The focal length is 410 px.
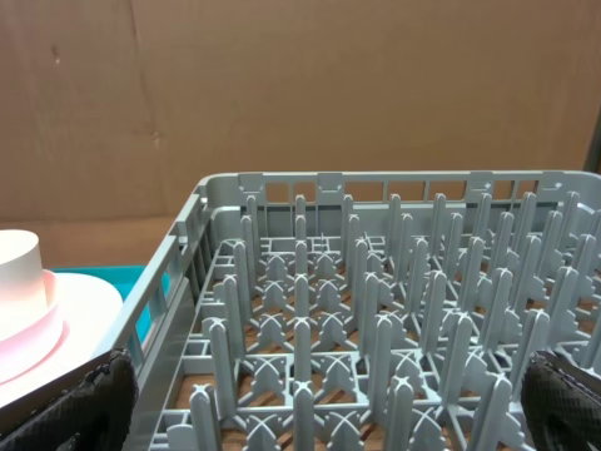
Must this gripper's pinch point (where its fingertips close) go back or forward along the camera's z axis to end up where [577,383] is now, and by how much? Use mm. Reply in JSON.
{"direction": "back", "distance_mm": 22}

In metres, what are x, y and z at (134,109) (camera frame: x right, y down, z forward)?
(-0.216, -0.151, 0.543)

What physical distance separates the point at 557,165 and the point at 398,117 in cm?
27.1

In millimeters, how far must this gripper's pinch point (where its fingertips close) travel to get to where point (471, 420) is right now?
223

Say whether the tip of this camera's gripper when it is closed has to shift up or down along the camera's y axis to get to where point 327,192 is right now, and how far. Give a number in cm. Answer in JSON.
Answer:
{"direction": "up", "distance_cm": 7.3}

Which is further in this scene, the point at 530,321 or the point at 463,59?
the point at 463,59

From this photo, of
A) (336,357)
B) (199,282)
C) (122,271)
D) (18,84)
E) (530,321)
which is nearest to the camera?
(530,321)

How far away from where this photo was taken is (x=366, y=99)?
0.548 metres

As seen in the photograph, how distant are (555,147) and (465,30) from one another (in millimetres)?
230

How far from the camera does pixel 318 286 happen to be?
0.417 metres

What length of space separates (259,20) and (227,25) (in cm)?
4.0

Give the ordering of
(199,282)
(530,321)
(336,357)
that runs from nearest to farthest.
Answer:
(530,321), (336,357), (199,282)

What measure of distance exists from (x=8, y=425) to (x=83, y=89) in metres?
0.559

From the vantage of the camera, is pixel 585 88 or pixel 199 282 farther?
pixel 585 88

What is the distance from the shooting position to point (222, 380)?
10.39 inches

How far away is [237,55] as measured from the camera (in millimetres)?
519

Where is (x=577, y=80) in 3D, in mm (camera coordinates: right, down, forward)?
(394, -205, 546)

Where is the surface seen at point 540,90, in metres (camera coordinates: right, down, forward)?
(0.340, -0.191, 0.550)

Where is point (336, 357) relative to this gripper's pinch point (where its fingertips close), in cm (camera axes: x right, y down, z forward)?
(2.3, 7.1, 23.0)

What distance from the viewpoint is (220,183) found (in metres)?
0.477

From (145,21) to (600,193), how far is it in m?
0.565

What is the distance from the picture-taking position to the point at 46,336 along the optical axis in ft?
1.090

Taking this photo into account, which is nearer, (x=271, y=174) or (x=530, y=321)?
(x=530, y=321)

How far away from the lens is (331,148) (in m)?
0.576

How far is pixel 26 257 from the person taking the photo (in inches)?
13.38

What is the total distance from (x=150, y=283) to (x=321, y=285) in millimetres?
167

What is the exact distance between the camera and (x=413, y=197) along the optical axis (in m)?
0.508
